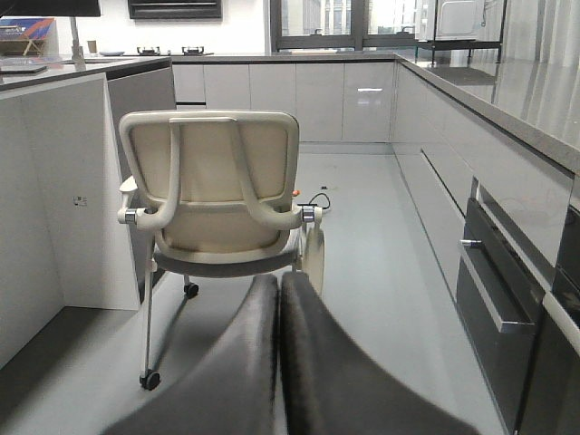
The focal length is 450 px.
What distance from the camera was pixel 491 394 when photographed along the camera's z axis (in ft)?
4.021

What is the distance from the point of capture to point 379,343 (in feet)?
4.987

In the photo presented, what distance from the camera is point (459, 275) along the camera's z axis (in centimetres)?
152.1

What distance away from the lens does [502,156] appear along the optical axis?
107.4 centimetres

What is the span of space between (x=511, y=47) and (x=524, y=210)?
2194mm

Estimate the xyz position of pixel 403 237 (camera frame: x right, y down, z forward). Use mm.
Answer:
(632, 199, 2274)

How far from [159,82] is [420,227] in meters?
1.493

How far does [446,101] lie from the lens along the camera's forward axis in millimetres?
1694

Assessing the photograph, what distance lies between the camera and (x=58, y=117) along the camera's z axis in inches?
58.74

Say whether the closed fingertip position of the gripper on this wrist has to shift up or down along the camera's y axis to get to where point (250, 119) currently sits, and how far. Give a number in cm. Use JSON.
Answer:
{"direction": "up", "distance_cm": 20.9}

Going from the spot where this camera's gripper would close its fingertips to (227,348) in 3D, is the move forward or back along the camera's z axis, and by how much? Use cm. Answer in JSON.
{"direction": "back", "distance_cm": 4.0}

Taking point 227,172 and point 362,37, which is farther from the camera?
point 362,37

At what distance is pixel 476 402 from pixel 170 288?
1.193 m

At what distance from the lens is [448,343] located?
4.953ft

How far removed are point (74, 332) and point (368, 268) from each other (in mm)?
1200

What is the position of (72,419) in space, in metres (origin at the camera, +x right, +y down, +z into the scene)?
(-0.573, 0.614, 1.254)

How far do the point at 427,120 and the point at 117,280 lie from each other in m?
1.529

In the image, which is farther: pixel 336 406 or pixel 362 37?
pixel 362 37

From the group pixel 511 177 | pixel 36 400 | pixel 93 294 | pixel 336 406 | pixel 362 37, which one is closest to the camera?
pixel 336 406

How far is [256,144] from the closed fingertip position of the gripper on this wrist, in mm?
944

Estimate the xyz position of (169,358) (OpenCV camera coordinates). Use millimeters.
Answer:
(-359, 526, 1482)

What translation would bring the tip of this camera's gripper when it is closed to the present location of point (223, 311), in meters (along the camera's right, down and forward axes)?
(-0.214, 0.402, 1.597)

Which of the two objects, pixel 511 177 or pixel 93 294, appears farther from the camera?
pixel 93 294

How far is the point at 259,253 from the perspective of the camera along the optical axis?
121.4cm

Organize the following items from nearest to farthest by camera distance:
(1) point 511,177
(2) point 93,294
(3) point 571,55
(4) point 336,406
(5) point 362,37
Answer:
(4) point 336,406
(1) point 511,177
(2) point 93,294
(3) point 571,55
(5) point 362,37

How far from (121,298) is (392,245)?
4.144ft

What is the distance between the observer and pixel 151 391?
133.9cm
